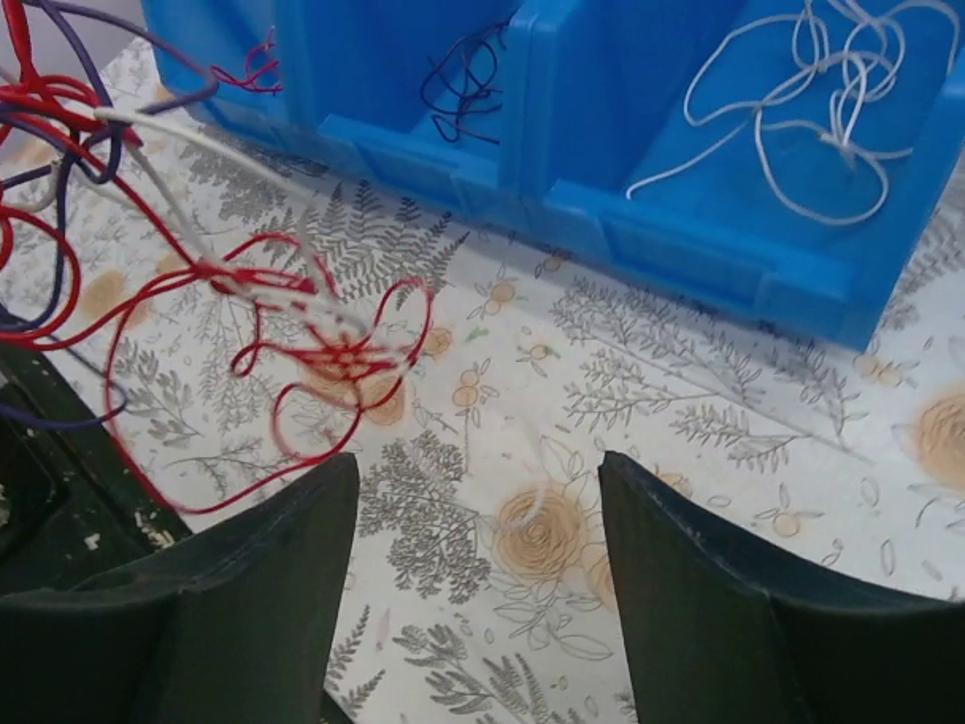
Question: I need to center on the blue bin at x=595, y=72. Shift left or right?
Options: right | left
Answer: right

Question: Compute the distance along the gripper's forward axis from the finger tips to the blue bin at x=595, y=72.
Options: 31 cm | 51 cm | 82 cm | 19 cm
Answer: 19 cm

